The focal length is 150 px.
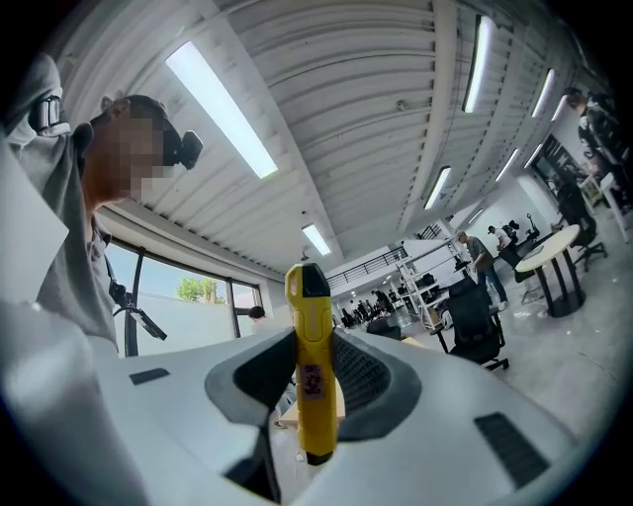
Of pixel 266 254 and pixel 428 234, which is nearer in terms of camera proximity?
pixel 266 254

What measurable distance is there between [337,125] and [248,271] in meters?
2.776

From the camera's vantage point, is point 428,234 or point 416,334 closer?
point 416,334

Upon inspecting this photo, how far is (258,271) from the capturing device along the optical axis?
304.5 cm

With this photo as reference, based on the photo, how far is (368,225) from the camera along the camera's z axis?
10.450 feet

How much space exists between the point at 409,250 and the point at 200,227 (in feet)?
19.067

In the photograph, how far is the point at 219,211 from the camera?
1643mm

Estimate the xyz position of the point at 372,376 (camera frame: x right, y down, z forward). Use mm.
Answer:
(28, 60, 62)

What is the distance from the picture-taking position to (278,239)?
2603 millimetres

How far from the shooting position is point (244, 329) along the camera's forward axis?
2433mm

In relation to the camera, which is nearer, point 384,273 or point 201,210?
point 201,210

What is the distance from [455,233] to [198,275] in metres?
5.670

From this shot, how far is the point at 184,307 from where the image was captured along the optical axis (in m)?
1.586

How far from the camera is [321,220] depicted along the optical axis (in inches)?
88.93

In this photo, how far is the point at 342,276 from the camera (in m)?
5.159

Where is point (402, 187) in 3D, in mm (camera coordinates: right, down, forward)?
(1514, -1224, 2316)

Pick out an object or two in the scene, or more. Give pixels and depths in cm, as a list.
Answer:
- utility knife (309, 376): 8.5 cm
